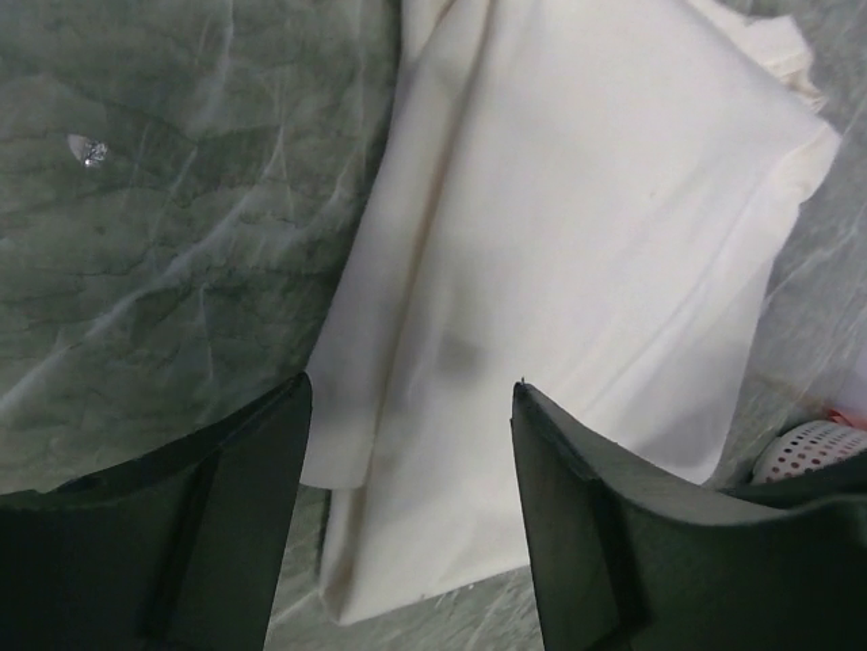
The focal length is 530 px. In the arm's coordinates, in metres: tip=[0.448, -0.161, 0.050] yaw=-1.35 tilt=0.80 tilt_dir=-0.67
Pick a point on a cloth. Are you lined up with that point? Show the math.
Cloth: at (600, 166)
Spot straight below the gripper: (378, 369)
Offset right in the picture ≈ 0.085 m
Offset up in the picture ≈ 0.055 m
Picture right, in the arm's axes = (cos(yaw), sin(yaw)) = (cos(-1.35), sin(-1.35)) = (0.219, -0.976)
Picture up, in the arm's axes = (-sin(yaw), cos(yaw)) = (0.976, 0.219)
Move = offset right * picture right + offset up * picture up = 0.085 * (0.219, -0.976) + 0.055 * (0.976, 0.219) = (0.072, -0.071) m
Target = tip + move = (0.448, -0.161) + (0.072, -0.071) = (0.520, -0.232) m
Distance to move = sqrt(0.072^2 + (-0.071)^2) = 0.101 m
Lined up (within 0.02 m)? 0.101 >= 0.02, so no
